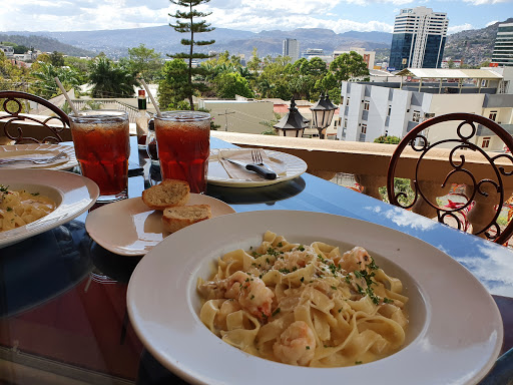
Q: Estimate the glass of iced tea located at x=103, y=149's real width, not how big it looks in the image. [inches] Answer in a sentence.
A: That'd be about 4 inches.
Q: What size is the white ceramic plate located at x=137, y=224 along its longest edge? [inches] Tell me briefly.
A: 8 inches end to end.
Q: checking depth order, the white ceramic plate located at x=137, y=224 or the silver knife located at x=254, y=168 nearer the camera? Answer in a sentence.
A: The white ceramic plate is in front.
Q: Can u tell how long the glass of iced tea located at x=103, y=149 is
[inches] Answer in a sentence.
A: It measures roughly 6 inches.
